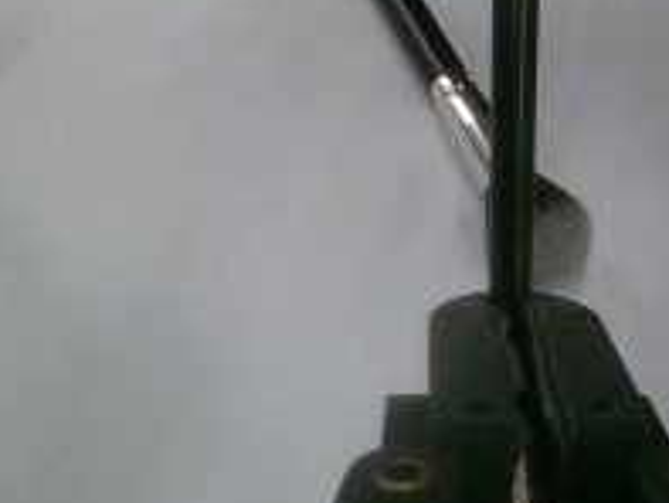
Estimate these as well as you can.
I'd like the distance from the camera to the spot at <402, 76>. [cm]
It's 29.3 centimeters away.
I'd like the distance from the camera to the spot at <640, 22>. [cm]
It's 33.5 centimeters away.
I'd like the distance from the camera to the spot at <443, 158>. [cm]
It's 27.2 centimeters away.
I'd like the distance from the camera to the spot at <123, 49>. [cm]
It's 28.1 centimeters away.
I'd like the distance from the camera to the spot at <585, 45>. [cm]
It's 32.0 centimeters away.
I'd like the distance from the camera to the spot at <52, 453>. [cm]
It's 19.6 centimeters away.
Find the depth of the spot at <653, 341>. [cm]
About 23.7 centimeters.
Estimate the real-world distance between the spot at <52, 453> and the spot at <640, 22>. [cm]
30.0 centimeters
